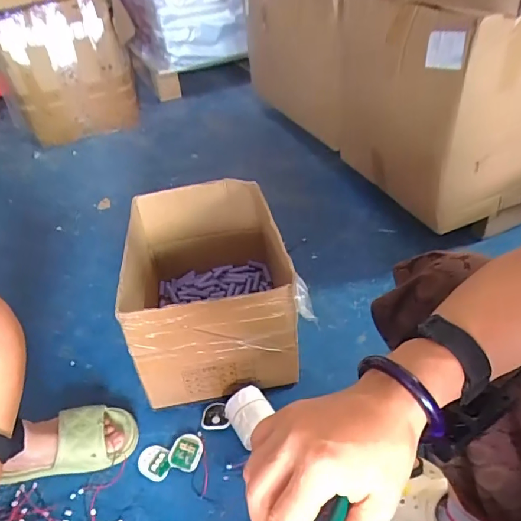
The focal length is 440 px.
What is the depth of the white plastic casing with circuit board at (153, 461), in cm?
72.8
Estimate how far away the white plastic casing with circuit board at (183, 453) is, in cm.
73.6
